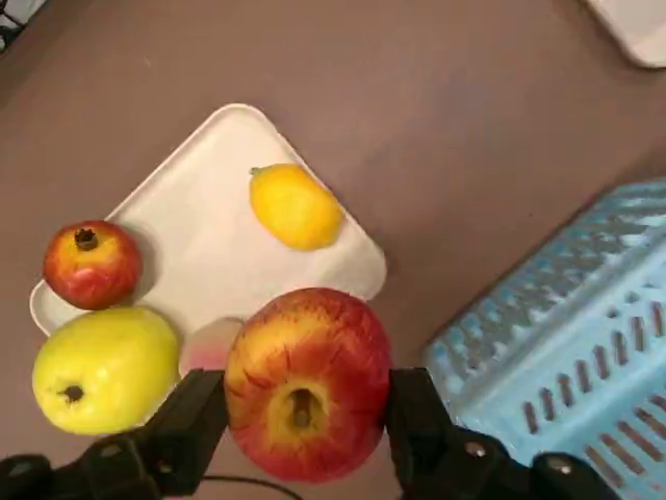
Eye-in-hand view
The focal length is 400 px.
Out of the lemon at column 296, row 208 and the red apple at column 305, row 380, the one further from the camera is the lemon.
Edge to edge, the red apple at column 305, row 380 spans 5.1 cm.
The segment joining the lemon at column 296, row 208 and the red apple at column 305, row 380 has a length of 21.5 cm.
